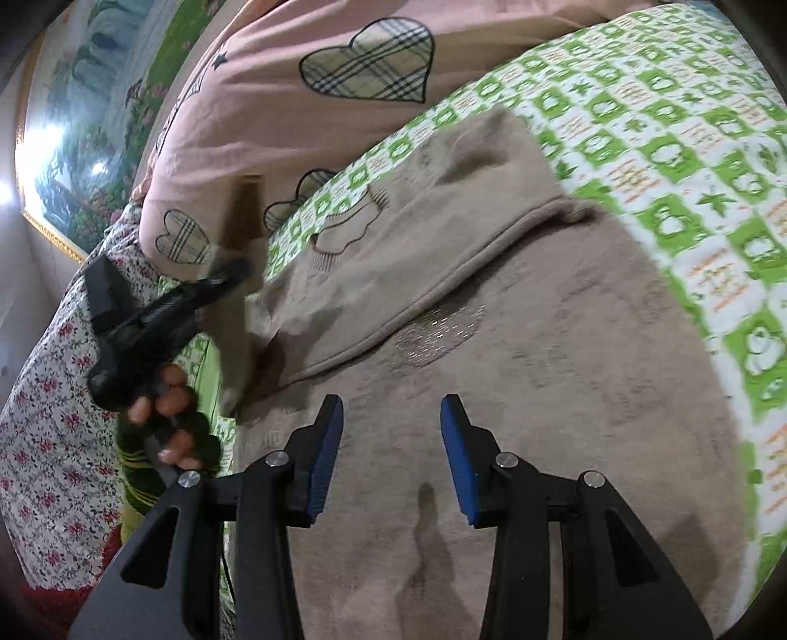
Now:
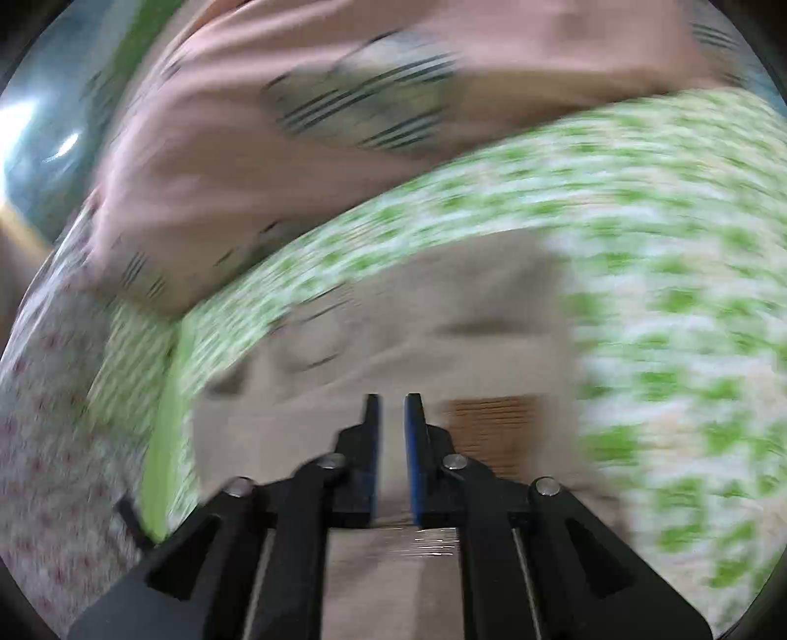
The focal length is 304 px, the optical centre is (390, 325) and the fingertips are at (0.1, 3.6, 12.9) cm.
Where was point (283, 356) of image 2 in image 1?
[321, 253]
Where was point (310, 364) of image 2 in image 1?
[343, 248]
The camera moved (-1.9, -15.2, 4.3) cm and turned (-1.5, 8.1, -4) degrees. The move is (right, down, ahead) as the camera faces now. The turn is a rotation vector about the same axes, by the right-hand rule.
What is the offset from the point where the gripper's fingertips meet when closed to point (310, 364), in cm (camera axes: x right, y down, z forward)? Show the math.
Same point in image 1: (343, 248)
Lens distortion: small
With the camera's turn undone = (343, 248) rotated by (1.5, -8.1, 4) degrees = (303, 232)
Disparity in y = 232 - 364 = -132 px
Pixels from centre = 232 - 325 = -93 px
Depth = (focal length * move down - pixels from centre * move ahead) / disparity = (304 * (-15.2) - (-93) * 4.3) / (-132) = (-4620.8 - (-399.9)) / (-132) = -4220.9 / (-132) = 32.0 cm
Right of the camera ≈ -8.7 cm
Down from the camera ≈ 4.2 cm
Offset = (right, down, depth) - fingertips = (-8.7, 4.2, 32.0) - (0.1, 3.6, 12.9) = (-8.8, 0.6, 19.1) cm
Would closing now pinch that exact spot? no
